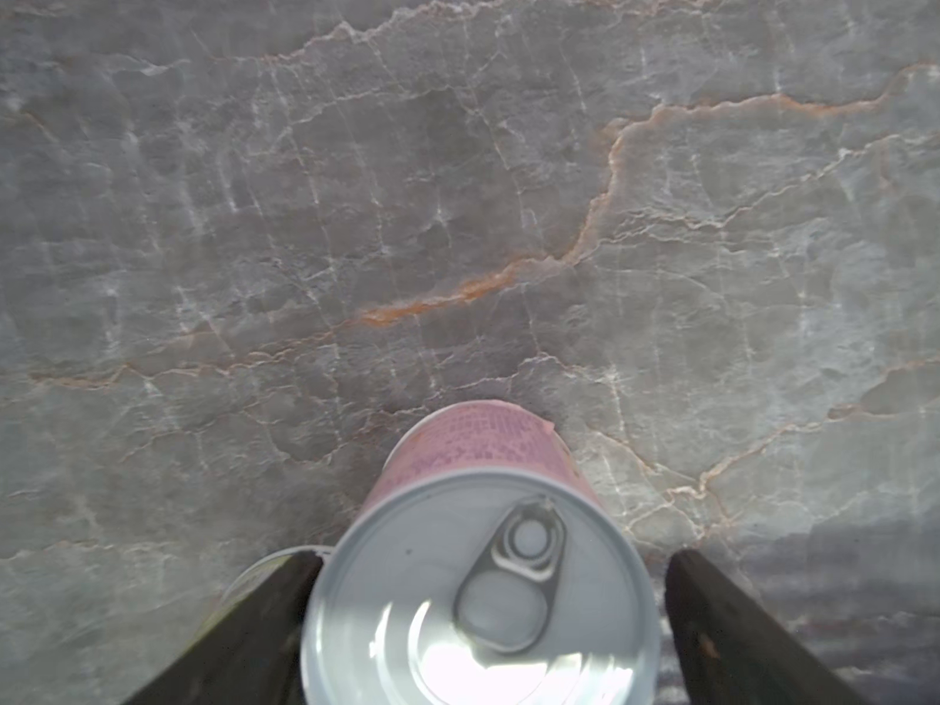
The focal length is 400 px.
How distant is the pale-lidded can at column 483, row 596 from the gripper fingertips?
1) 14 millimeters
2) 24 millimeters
1
